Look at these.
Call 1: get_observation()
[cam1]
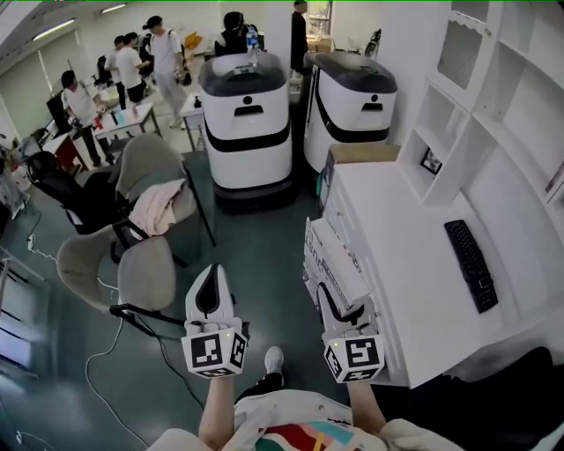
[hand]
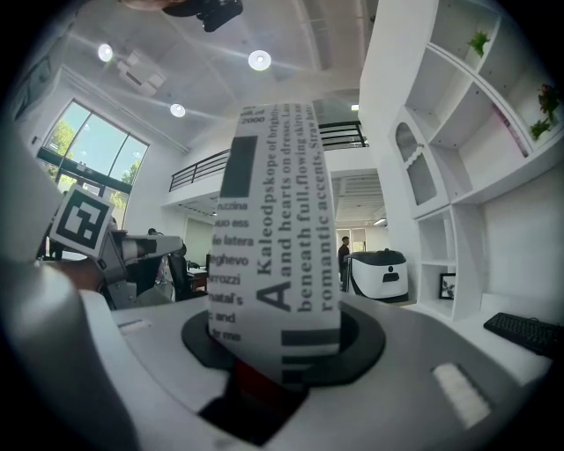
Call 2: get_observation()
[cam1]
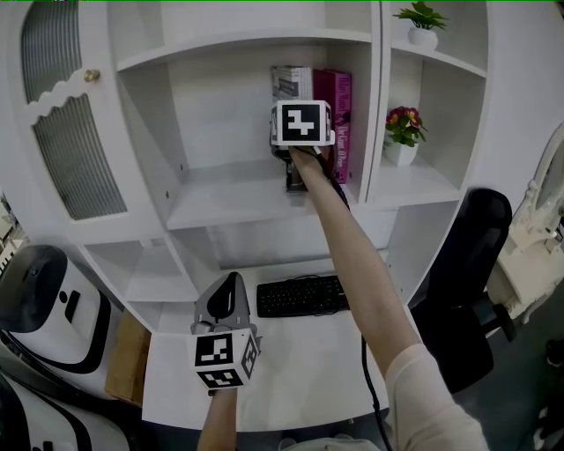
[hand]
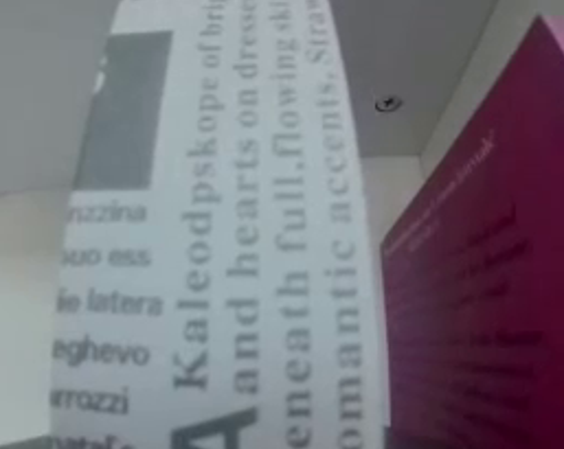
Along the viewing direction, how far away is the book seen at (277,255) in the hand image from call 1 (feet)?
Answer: ~0.2 ft
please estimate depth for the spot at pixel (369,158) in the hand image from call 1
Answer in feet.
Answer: ~6.0 ft
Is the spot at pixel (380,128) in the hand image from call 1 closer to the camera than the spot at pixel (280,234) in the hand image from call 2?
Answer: nope
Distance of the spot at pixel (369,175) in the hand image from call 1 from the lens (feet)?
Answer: ~7.2 ft
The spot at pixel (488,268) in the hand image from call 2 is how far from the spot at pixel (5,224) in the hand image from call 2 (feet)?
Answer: ~1.1 ft
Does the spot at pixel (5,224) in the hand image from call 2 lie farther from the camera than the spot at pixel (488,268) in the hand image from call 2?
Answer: yep
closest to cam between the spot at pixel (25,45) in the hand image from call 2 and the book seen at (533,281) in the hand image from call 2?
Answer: the book seen at (533,281) in the hand image from call 2
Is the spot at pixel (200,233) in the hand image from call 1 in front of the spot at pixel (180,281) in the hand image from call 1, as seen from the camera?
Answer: nope
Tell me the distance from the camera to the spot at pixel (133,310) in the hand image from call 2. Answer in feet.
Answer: ~0.2 ft
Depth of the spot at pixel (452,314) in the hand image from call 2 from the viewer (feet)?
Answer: ~0.3 ft
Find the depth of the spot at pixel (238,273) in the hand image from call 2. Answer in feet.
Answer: ~0.2 ft
